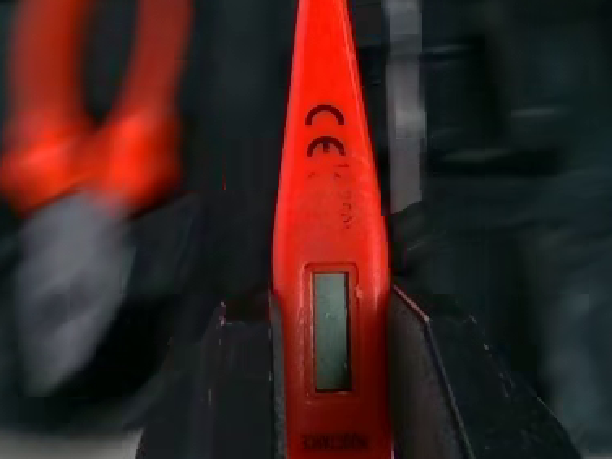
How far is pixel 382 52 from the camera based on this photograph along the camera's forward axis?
7.61 inches

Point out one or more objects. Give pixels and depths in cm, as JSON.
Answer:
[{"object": "slim orange tester screwdriver", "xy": [325, 203], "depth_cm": 8.9}]

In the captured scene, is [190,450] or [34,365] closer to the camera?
[190,450]

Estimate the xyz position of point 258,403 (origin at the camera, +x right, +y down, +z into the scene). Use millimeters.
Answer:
(-5, 17, 63)

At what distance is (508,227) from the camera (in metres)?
0.18

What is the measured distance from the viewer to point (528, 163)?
0.18 metres

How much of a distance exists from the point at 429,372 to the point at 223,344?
24 mm

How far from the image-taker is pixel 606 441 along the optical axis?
153 mm

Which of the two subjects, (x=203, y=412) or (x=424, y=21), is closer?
(x=203, y=412)

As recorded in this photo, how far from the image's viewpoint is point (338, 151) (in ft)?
0.30

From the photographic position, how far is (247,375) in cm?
6.8

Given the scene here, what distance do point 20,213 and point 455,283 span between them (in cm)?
11.7

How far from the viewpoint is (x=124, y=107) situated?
0.18 metres

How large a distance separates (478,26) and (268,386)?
160 millimetres

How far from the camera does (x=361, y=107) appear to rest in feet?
0.31

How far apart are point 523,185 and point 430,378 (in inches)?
5.04

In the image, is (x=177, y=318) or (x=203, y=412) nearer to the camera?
(x=203, y=412)

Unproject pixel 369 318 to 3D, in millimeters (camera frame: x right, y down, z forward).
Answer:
(8, 12, 87)
